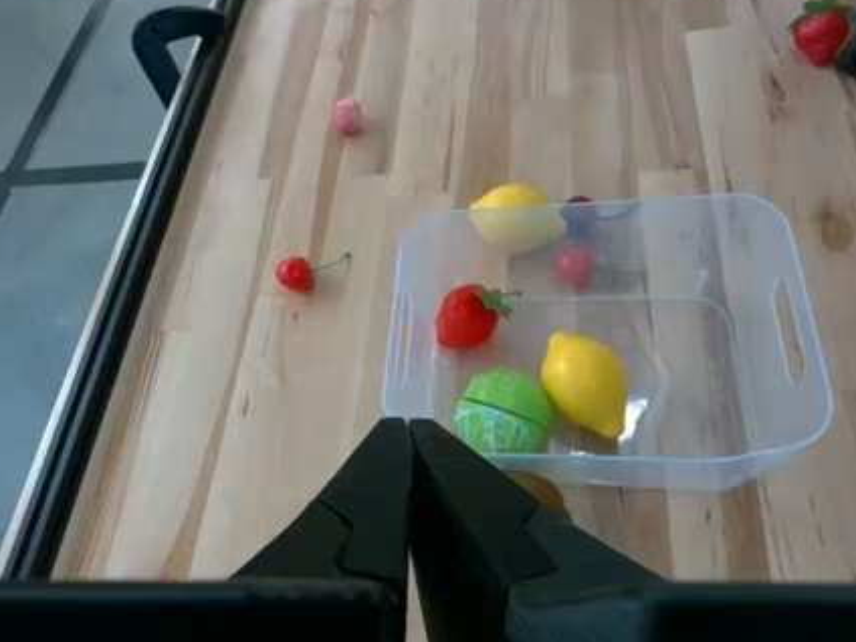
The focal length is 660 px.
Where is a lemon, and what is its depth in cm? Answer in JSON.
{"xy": [584, 380], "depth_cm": 35.3}
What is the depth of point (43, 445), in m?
0.434
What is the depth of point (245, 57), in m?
0.618
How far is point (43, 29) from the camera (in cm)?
239.2
